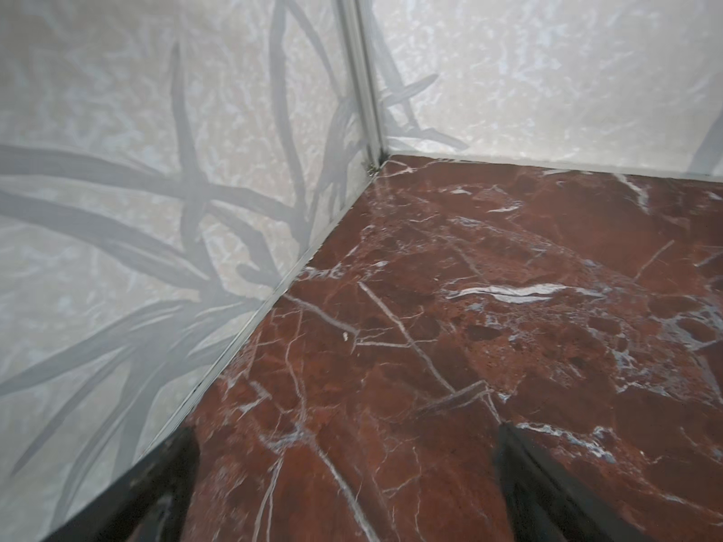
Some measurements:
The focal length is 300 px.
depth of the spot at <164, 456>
Approximately 3.0 in.

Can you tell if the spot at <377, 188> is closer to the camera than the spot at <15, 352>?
No.

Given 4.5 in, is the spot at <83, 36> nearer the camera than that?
No.

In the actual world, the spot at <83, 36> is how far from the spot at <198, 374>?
Estimated: 12.1 in.

